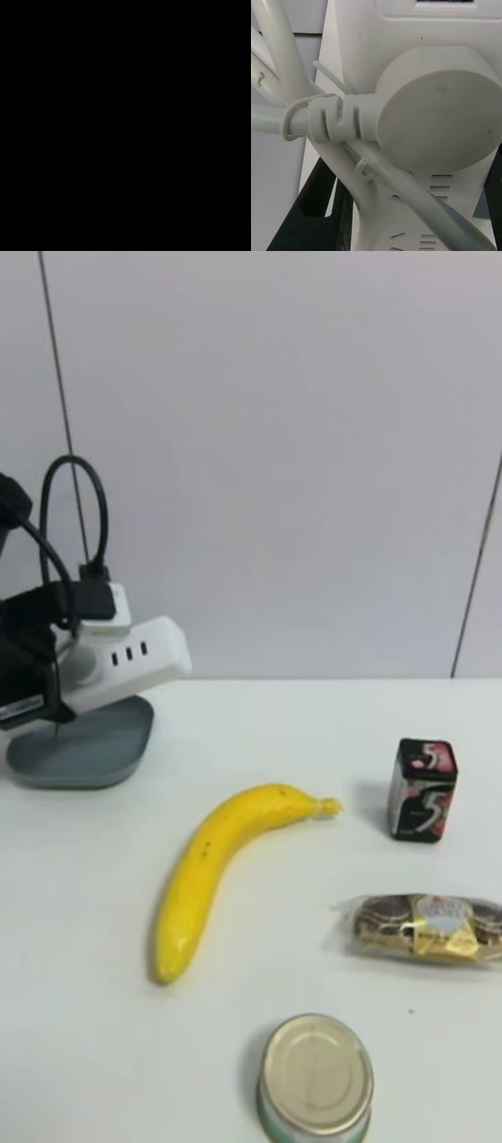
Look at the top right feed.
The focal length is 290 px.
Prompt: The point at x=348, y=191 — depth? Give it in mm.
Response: 101 millimeters.

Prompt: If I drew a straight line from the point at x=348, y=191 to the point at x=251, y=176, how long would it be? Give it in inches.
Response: 7.0 inches.

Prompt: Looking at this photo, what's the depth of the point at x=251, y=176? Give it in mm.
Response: 249 millimeters.

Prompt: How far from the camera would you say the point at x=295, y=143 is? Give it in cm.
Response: 27.6 centimeters.

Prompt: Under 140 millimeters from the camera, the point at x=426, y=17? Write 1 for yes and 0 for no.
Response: 1

